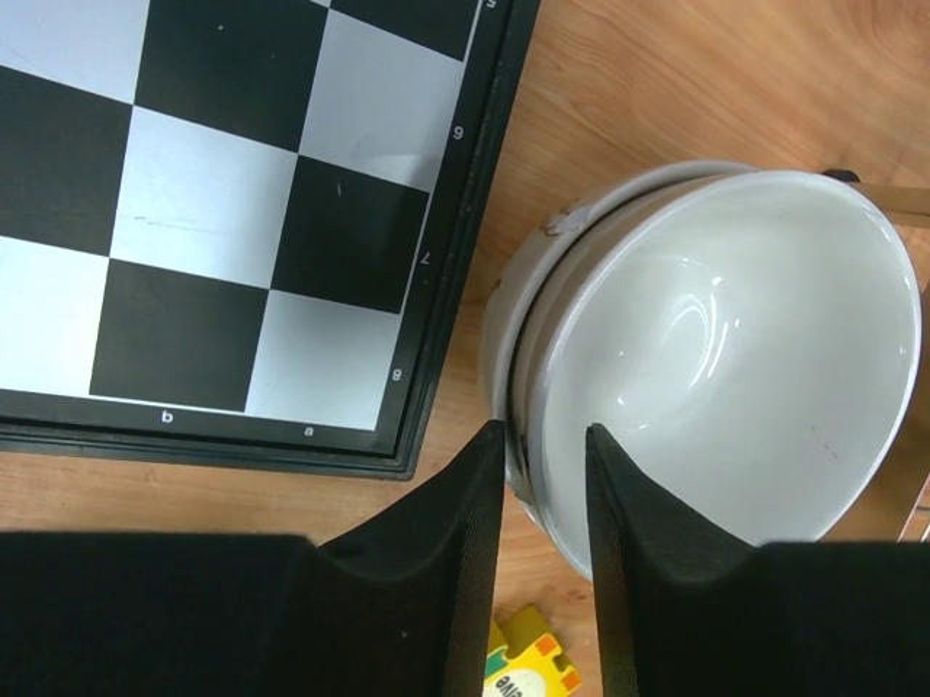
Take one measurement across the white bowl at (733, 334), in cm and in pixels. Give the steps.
True size: about 11.4 cm
Edge pixels: (487, 396), (920, 321)
Size in pixels = sqrt((920 - 487)^2 + (396 - 321)^2) = 439 px
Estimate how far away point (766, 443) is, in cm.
19.1
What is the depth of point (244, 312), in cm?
16.1
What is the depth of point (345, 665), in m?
0.044
